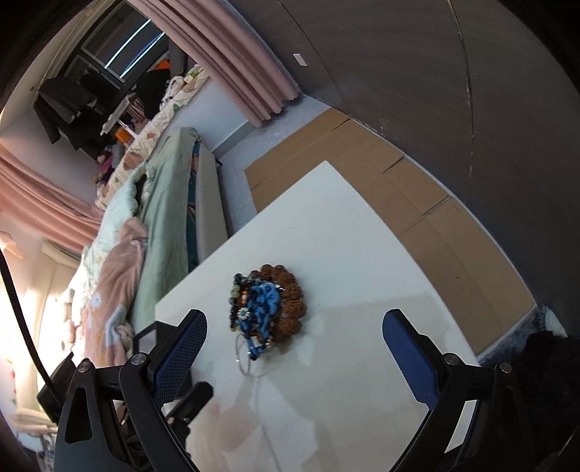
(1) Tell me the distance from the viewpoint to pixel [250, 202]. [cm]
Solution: approx. 113.8 centimeters
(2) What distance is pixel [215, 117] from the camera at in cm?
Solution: approx. 137.1 centimeters
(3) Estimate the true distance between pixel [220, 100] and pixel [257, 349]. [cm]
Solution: approx. 166.6 centimeters
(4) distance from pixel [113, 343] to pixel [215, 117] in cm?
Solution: approx. 157.2 centimeters
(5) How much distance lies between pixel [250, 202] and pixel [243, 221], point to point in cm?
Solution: approx. 11.7 centimeters
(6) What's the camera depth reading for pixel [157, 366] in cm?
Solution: approx. 6.2 centimeters
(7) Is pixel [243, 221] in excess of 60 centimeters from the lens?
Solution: yes
